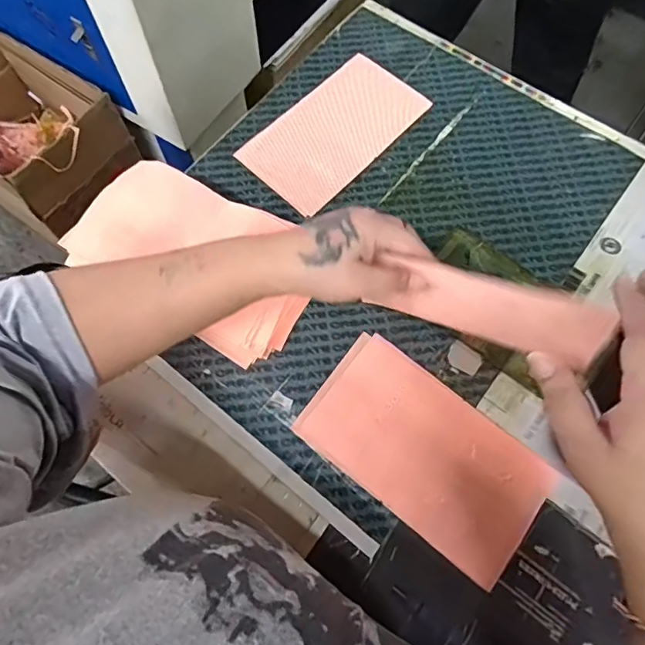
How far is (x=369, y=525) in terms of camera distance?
411mm

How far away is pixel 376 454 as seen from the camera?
429 mm

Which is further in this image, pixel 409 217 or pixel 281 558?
pixel 409 217

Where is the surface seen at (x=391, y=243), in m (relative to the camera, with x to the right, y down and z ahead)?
(0.048, -0.056, 0.354)

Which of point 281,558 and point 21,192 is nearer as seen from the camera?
point 281,558

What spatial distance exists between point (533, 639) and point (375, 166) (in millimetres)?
435

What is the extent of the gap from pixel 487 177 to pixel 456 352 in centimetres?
19.5

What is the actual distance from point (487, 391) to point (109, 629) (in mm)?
337

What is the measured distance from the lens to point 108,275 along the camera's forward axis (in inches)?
12.88

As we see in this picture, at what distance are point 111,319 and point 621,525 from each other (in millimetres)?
318

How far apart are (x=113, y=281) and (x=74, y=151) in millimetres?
838

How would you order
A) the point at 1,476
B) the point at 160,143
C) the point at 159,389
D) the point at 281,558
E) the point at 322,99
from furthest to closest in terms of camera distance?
the point at 160,143 → the point at 322,99 → the point at 159,389 → the point at 281,558 → the point at 1,476

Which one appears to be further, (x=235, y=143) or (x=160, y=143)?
(x=160, y=143)

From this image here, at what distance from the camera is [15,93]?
1.282 metres

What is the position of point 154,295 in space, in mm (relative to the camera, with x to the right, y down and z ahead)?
(-108, -17, 323)

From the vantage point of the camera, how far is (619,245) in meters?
0.492

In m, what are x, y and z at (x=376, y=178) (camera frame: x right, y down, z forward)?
(0.055, -0.149, 0.520)

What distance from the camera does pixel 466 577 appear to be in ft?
1.300

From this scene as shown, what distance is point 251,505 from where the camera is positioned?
1.368 feet

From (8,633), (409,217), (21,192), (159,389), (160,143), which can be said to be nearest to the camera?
(8,633)

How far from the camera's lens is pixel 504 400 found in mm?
442

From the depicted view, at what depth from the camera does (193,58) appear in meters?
0.945

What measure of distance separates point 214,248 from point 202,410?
167 millimetres
